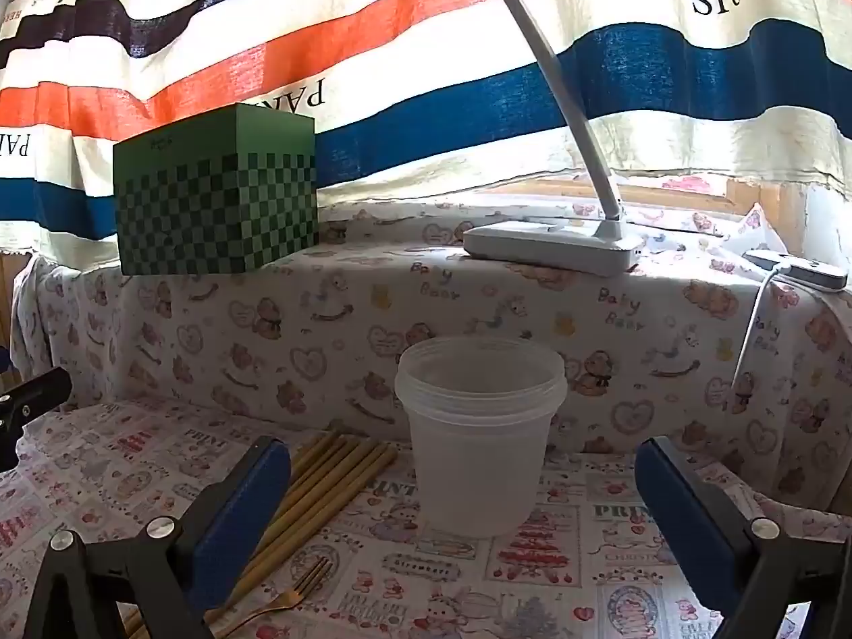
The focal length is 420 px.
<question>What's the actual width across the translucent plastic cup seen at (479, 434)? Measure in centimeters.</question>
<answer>7.6</answer>
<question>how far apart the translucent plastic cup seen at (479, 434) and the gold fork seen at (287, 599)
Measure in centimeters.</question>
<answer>14.0</answer>
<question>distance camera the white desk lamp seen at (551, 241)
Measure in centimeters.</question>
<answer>28.2</answer>
